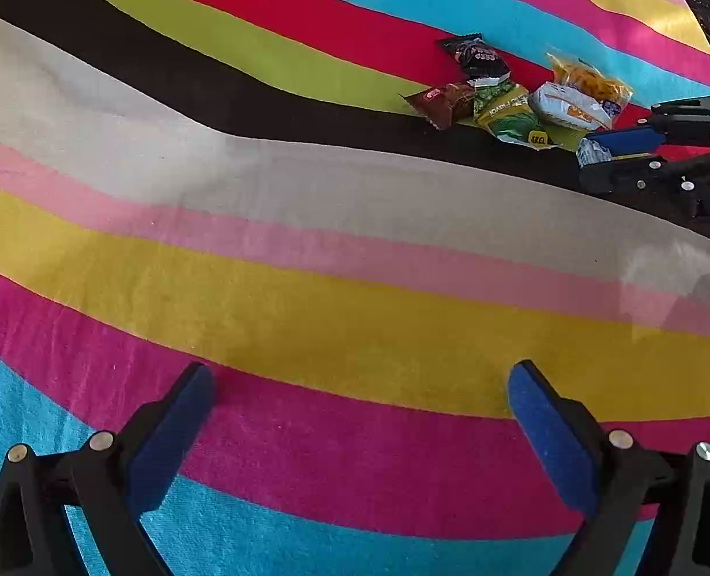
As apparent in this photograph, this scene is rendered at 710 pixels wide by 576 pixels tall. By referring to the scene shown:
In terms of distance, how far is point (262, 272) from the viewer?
0.14 m

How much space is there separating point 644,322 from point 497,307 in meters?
0.08

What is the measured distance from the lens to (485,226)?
0.15 meters

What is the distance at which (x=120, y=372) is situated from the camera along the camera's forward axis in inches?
4.50

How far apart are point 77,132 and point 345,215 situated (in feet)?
0.52

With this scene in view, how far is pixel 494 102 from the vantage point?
186 mm

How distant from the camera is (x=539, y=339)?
12.4 centimetres

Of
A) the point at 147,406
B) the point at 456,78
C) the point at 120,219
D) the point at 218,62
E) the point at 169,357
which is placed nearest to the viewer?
the point at 147,406

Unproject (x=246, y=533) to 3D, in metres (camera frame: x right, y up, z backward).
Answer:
(-0.034, -0.078, -0.088)

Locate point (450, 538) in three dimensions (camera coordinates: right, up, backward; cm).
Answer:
(2.9, -7.9, -8.8)

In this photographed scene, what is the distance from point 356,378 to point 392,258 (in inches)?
2.05

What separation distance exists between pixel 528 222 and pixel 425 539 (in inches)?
5.65

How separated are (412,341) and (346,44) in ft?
0.70

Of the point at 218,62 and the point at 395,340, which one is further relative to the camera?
the point at 218,62

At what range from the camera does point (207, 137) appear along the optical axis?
0.596ft

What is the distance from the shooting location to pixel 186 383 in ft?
0.31

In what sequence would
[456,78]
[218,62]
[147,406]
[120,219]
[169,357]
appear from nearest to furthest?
[147,406] → [169,357] → [120,219] → [218,62] → [456,78]

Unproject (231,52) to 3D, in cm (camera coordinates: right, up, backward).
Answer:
(-8.1, 14.9, -18.1)

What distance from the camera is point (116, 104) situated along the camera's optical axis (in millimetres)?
145

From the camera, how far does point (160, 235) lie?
15.0 centimetres

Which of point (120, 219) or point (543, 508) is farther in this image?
point (120, 219)

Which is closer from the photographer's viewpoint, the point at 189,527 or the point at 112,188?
the point at 189,527

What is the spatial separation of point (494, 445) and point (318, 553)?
66 mm
